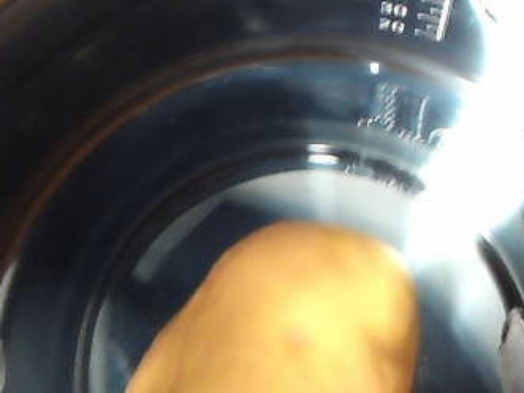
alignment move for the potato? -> 4 mm to the right / 13 mm down
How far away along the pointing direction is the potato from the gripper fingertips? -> 7 mm
